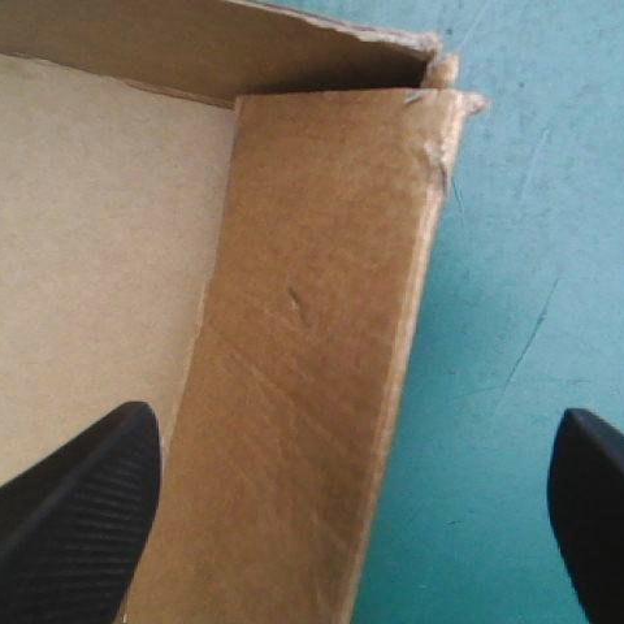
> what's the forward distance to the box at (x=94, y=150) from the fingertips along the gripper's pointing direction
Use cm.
13.1 cm.
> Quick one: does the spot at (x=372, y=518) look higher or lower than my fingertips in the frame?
Lower.
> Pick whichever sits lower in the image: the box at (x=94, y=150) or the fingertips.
The fingertips.
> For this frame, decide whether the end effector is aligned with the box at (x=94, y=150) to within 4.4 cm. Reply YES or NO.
NO
